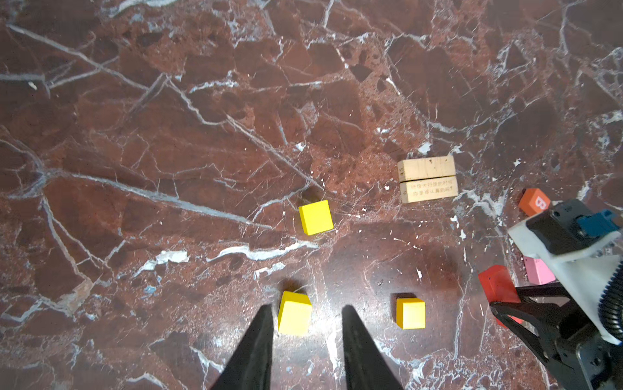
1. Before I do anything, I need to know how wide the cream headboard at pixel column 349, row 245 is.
This image doesn't seem to have a cream headboard in it.
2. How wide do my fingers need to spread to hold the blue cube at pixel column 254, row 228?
No blue cube in view, so I can't say.
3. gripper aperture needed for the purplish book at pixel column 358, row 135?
I don't see any purplish book in this image.
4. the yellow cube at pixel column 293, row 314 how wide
~34 mm
